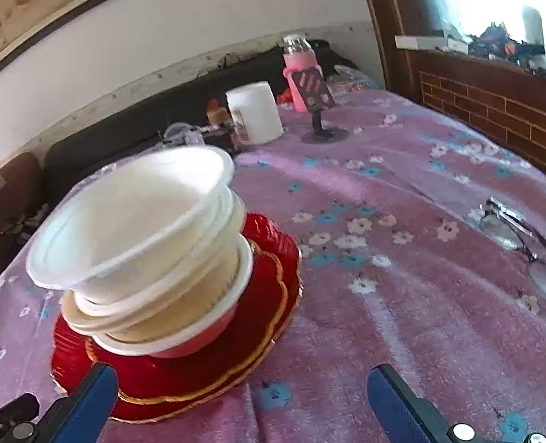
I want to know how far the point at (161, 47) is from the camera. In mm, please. Approximately 1524 millimetres.
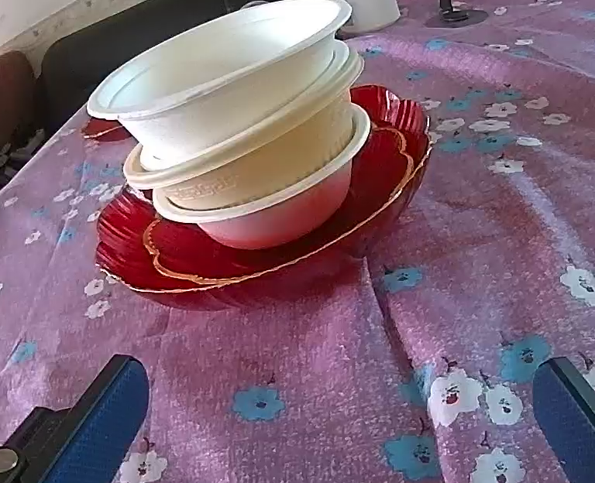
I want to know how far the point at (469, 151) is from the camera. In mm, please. Approximately 297 millimetres.
